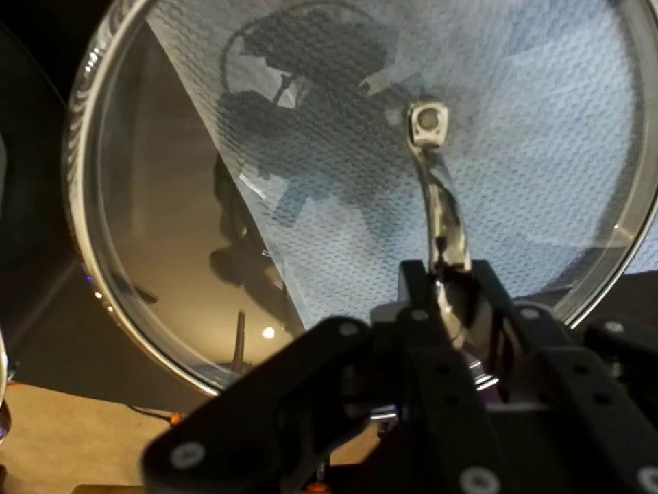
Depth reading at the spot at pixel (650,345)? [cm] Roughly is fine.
Around 11 centimeters.
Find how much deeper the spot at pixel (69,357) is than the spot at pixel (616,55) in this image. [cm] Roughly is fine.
Around 18 centimeters deeper.
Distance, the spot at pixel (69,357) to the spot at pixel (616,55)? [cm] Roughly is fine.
I get 40 centimeters.
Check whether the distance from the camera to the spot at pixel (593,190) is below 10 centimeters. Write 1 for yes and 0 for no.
0
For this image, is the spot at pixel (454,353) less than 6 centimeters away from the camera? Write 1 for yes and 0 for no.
0
